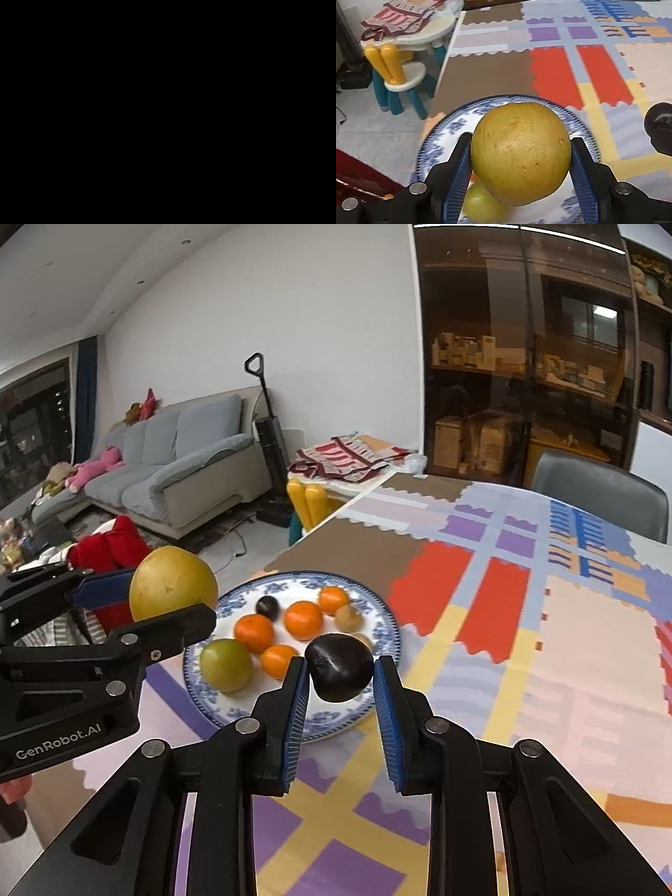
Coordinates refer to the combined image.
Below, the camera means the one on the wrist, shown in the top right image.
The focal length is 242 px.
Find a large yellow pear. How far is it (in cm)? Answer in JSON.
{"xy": [520, 153], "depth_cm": 9.4}
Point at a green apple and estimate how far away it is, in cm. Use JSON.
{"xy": [484, 203], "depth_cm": 19.3}
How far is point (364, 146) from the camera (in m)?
1.157
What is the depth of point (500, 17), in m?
0.619
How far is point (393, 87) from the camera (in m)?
1.184
